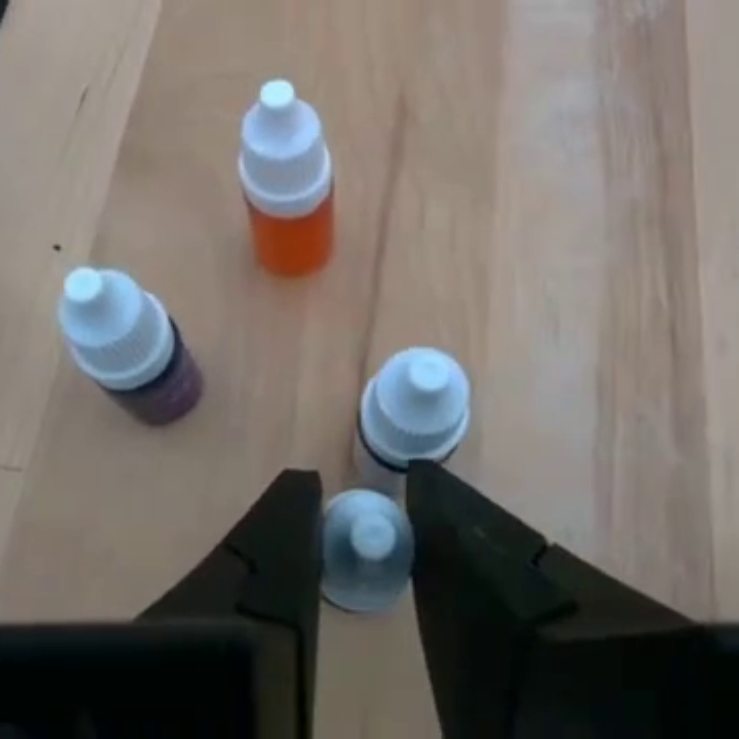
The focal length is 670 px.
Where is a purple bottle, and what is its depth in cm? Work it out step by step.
Location: (118, 327)
Edges: (94, 378), (164, 309)
Size in the image = √((164 - 94)² + (378 - 309)²) = 98 px
Real size ≈ 1.7 cm
Depth = focal length × real size / size in the image = 670 × 1.7 / 98 = 11.6 cm
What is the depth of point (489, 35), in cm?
17.4
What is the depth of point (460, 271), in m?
0.152
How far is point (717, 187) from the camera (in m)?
0.156
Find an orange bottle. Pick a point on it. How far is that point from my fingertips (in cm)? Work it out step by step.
Where the fingertips would meet: at (361, 487), depth ≈ 10.9 cm
Orange bottle: at (286, 175), depth ≈ 12.1 cm
Forward = object depth - fingertip depth = 12.1 - 10.9 = 1.2 cm
Right of the fingertips ≈ -1.2 cm
Down from the fingertips ≈ -5.5 cm
Distance = √(forward² + right² + down²) = √(1.2² + (-1.2)² + (-5.5)²) = 5.8 cm
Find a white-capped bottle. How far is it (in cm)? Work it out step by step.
Location: (413, 411)
Edges: (360, 415), (466, 428)
Size in the image = √((466 - 360)² + (428 - 415)²) = 107 px
Real size ≈ 1.7 cm
Depth = focal length × real size / size in the image = 670 × 1.7 / 107 = 10.6 cm
